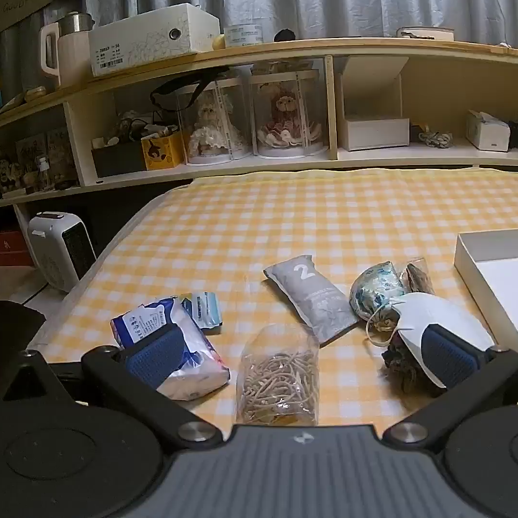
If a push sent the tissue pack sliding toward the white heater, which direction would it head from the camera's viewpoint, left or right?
left

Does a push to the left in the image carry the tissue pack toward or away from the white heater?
toward

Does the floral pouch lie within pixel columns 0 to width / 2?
no

